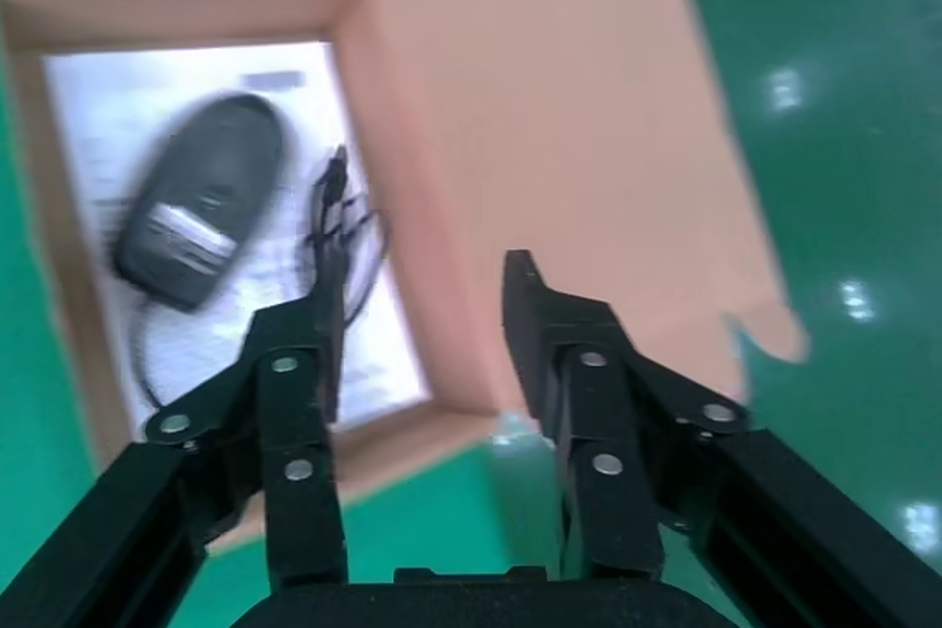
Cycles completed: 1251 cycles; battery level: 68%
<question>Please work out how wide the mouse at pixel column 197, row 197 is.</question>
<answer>Around 2.3 inches</answer>
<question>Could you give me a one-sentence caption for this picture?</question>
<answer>A black gripper hovers over an open cardboard box holding a dark computer mouse and its cable.</answer>
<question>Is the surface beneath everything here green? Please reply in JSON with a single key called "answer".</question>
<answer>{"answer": "yes"}</answer>
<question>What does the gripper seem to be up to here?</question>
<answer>Packing or unpacking a computer mouse</answer>
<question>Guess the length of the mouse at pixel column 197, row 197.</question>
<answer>Around 4.5 inches</answer>
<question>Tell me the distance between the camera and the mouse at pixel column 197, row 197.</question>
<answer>Around 12.8 inches</answer>
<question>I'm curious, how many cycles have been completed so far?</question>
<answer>1251 cycles</answer>
